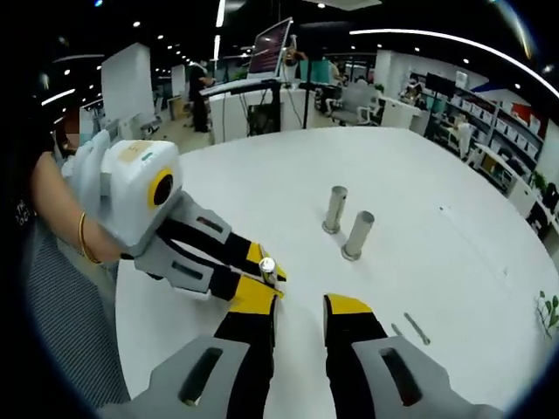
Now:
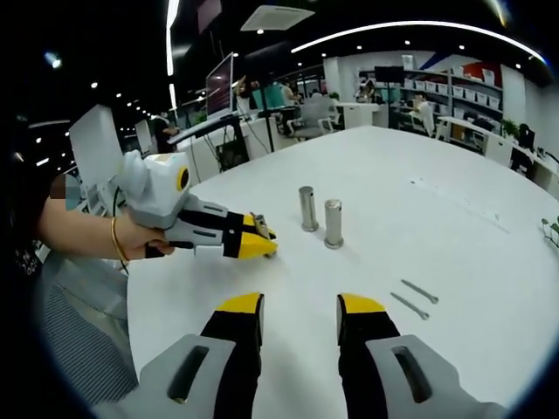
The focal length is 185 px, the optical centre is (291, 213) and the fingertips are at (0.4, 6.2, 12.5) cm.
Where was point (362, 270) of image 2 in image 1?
[371, 291]
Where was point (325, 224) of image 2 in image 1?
[350, 234]
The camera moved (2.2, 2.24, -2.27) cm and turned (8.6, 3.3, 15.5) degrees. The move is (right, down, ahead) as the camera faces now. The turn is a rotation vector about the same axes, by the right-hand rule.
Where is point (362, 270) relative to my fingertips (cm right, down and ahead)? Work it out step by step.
Match in image 1: (371, 291)
Lens distortion: too large to triangulate
Depth: about 19.8 cm
Right of the camera: about 8.3 cm
Down from the camera: about 6.6 cm
Offset = (right, down, depth) - fingertips = (8.3, 6.6, 19.8) - (0.4, 6.2, 12.5) = (7.9, 0.4, 7.3) cm
Would closing now pinch that exact spot? no
